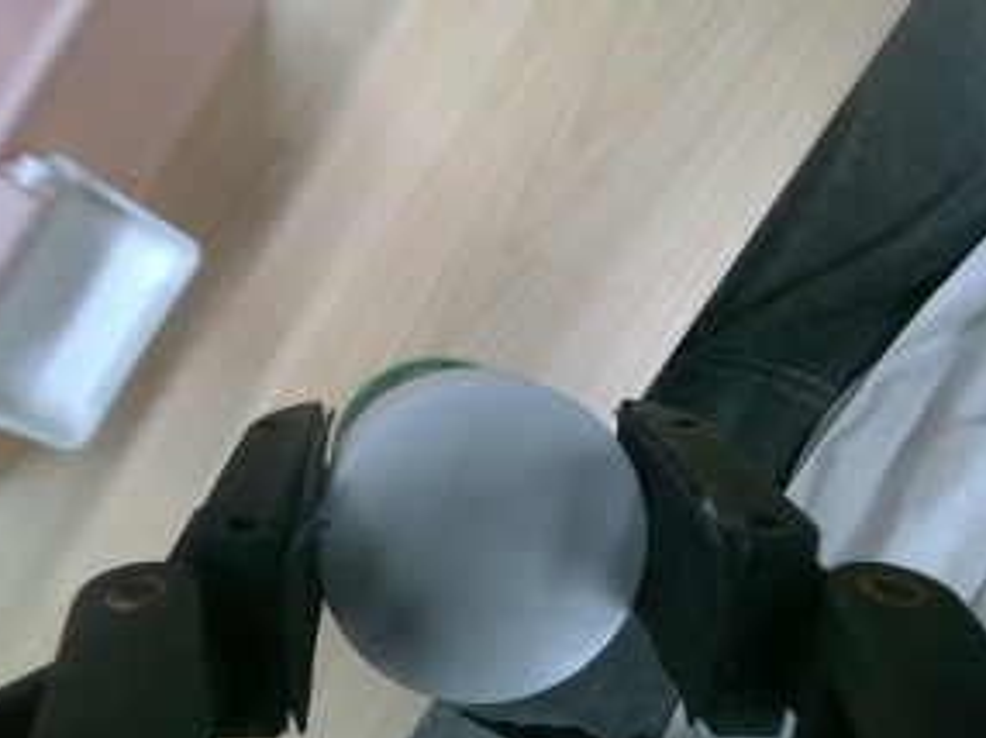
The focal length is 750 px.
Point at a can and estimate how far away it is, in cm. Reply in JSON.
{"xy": [474, 529], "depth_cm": 9.0}
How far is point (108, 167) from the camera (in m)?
0.17
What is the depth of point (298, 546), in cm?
8.1
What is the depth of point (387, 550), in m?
0.09
